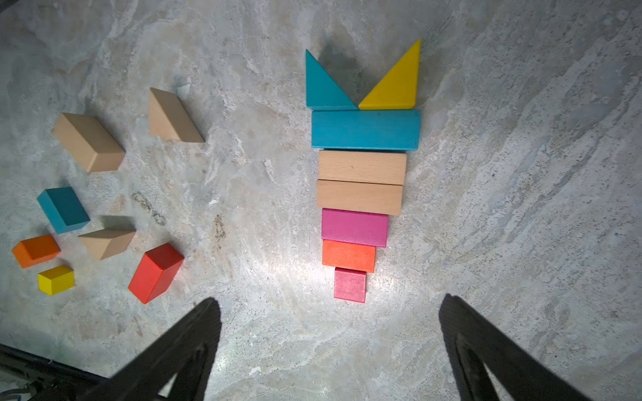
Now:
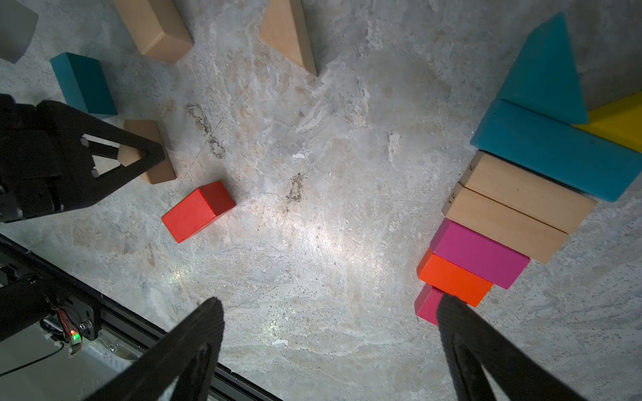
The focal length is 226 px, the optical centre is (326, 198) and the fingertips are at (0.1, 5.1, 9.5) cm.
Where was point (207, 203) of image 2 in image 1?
[154, 262]
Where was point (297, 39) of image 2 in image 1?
[171, 125]
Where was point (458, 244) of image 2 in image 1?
[337, 224]
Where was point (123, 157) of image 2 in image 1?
[99, 251]
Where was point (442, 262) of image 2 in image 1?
[334, 244]
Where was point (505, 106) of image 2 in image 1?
[316, 114]
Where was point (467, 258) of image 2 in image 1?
[346, 233]
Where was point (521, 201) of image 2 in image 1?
[359, 173]
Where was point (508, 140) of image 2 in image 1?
[327, 135]
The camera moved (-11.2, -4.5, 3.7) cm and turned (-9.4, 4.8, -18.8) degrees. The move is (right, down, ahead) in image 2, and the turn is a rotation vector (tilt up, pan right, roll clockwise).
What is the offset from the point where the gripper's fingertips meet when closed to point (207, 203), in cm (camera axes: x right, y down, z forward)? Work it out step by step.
In image 1: (154, 262)
Lens distortion: small
With the camera's turn undone = (154, 262) rotated by (9.4, -4.8, 18.8) degrees = (118, 162)
Parallax in x = 118 − 207 = -89 px
Pixels from centre = 118 − 326 = -208 px
Depth = (focal length × move right − pixels from centre × move ahead) / parallax = (226 × (-11.2) − (-208) × 3.7) / (-89) = (-2531.2 − (-769.6)) / (-89) = -1761.6 / (-89) = 19.8 cm
Right of the camera = (x − centre x) × depth / focal length = (207 − 326) × 19.8 / 226 = -10.4 cm
Down from the camera = (y − centre y) × depth / focal length = (203 − 198) × 19.8 / 226 = 0.4 cm
From the fingertips = (right, down, depth) − fingertips = (-10.4, 0.4, 19.8) − (0.1, 5.1, 9.5) = (-10.5, -4.7, 10.3) cm
Would the fingertips close on that exact spot? no
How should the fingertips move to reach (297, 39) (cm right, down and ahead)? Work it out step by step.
In image 1: (171, 125)
Lens distortion: small
With the camera's turn undone = (171, 125) rotated by (9.4, -4.8, 18.8) degrees = (170, 17)
Parallax in x = 170 − 297 = -127 px
Pixels from centre = 170 − 326 = -156 px
Depth = (focal length × move right − pixels from centre × move ahead) / parallax = (226 × (-11.2) − (-156) × 3.7) / (-127) = (-2531.2 − (-577.2)) / (-127) = -1954 / (-127) = 15.4 cm
Right of the camera ≈ -2.0 cm
Down from the camera ≈ -10.1 cm
From the fingertips = (right, down, depth) − fingertips = (-2.0, -10.1, 15.4) − (0.1, 5.1, 9.5) = (-2.1, -15.2, 5.9) cm
Would the fingertips close on that exact spot? no
